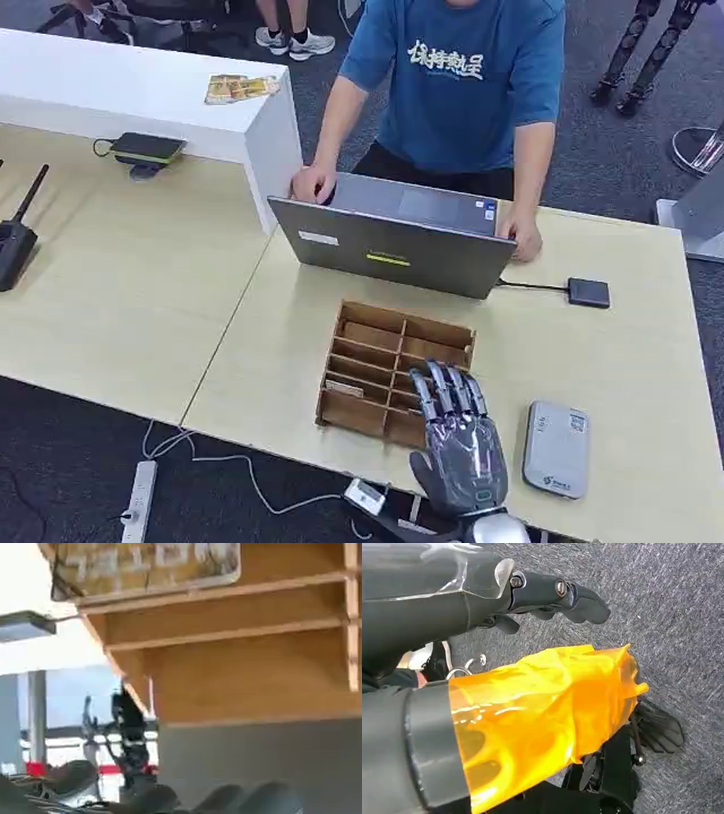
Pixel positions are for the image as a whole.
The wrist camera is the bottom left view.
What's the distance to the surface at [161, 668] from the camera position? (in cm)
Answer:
27.5
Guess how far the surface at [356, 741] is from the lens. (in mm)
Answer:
343
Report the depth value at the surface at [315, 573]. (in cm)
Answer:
18.5
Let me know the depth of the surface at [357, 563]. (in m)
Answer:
0.180
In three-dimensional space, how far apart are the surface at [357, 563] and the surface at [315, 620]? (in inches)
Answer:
1.3
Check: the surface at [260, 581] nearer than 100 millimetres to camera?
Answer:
No.
